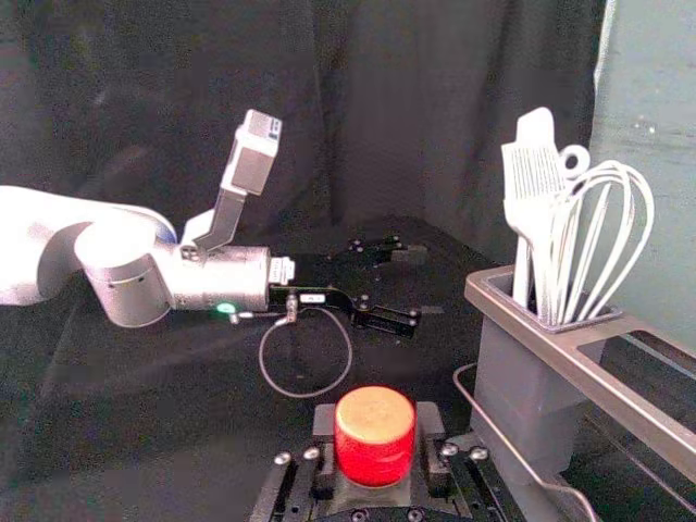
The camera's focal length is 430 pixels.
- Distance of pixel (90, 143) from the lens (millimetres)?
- about 674 millimetres
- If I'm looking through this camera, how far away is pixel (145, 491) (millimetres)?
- about 321 millimetres
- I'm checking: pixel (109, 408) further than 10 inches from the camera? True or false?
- true
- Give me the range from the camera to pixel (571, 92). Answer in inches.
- about 30.0 inches
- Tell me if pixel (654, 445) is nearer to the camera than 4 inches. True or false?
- false
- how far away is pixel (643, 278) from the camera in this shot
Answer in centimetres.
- about 76.0 centimetres
